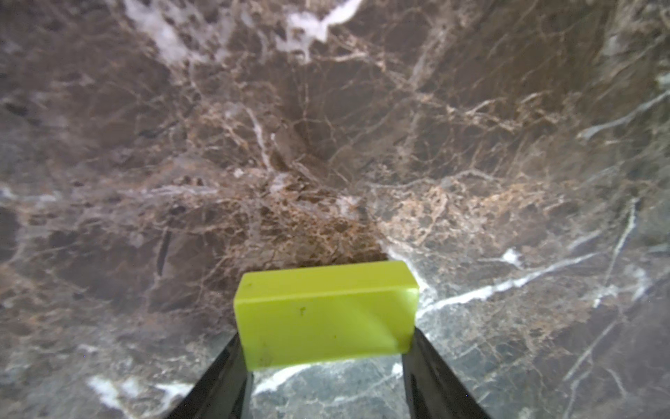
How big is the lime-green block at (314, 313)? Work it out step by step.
Actual size ≈ 6.2 cm
Edge pixels: (236, 323), (417, 302)
Apparent size = sqrt((417 - 236)^2 + (323 - 302)^2) = 182 px
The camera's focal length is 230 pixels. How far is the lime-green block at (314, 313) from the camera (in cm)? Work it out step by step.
Depth = focal length * actual size / apparent size = 230 * 6.2 / 182 = 7.8 cm
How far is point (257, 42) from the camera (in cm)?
7.1
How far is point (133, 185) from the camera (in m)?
0.08
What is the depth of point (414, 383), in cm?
8.4
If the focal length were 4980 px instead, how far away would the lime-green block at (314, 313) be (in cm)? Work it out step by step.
Depth = focal length * actual size / apparent size = 4980 * 6.2 / 182 = 169.6 cm
